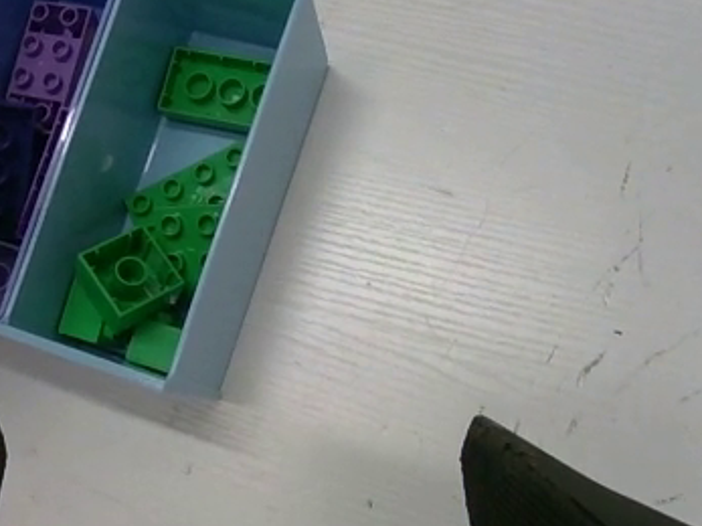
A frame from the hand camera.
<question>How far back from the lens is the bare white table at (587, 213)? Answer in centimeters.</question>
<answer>about 35.4 cm</answer>
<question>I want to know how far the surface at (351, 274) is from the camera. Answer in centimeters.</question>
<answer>about 35.8 cm</answer>
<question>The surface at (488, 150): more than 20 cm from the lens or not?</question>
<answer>yep</answer>
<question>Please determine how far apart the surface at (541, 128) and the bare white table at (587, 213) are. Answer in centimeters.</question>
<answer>about 4.3 cm</answer>
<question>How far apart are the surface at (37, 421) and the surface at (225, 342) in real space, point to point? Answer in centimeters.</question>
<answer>about 10.4 cm</answer>
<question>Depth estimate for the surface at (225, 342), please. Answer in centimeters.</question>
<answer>about 33.8 cm</answer>
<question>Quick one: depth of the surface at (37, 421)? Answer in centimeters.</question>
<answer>about 35.8 cm</answer>
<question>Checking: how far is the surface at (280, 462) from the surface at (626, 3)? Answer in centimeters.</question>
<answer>about 25.2 cm</answer>
